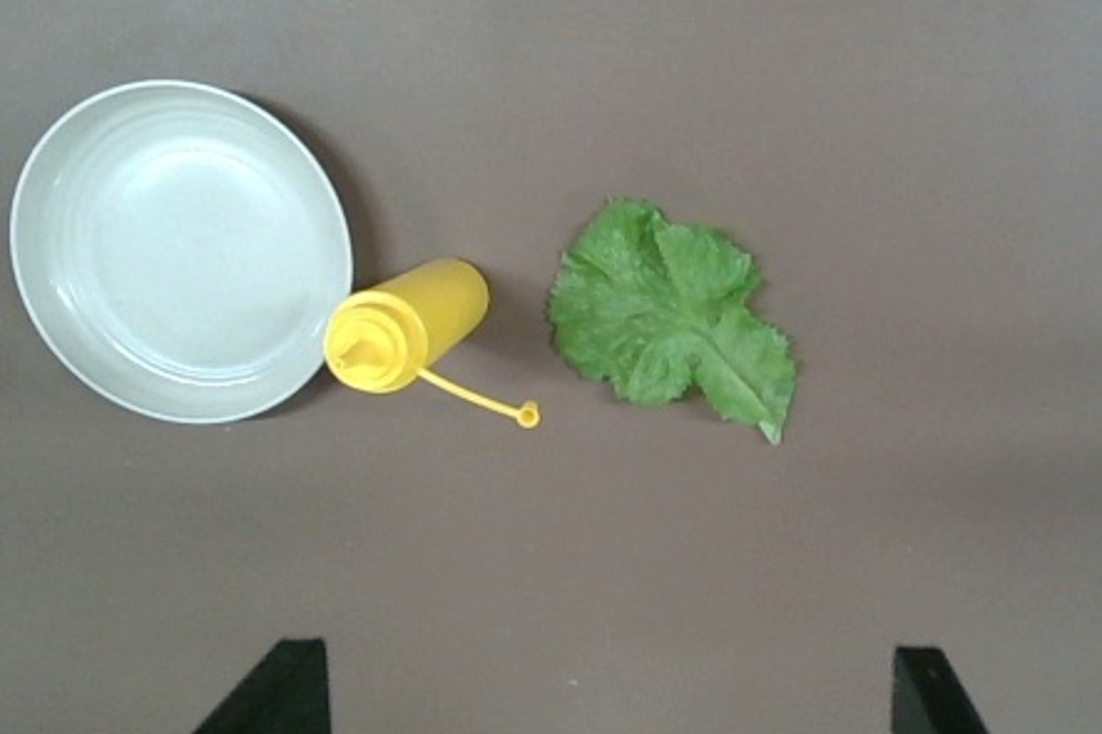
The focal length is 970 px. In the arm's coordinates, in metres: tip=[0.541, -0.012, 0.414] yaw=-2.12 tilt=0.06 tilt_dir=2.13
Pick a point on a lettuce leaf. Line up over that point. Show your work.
Lettuce leaf: at (675, 317)
Spot straight below the gripper: (675, 304)
Offset right in the image ≈ 0.000 m
Offset up in the image ≈ -0.007 m
Image right, in the arm's axes = (cos(yaw), sin(yaw)) = (cos(-2.12), sin(-2.12)) = (-0.522, -0.853)
Image up, in the arm's axes = (-sin(yaw), cos(yaw)) = (0.853, -0.522)
Move = offset right × image right + offset up × image up = 0.000 × (-0.522, -0.853) + (-0.007) × (0.853, -0.522) = (-0.006, 0.004) m
New position = tip + move = (0.541, -0.012) + (-0.006, 0.004) = (0.535, -0.008) m
Distance to move = √((-0.006)² + 0.004²) = 0.007 m
Lined up before moving (within 0.02 m)? 0.007 < 0.02, so yes
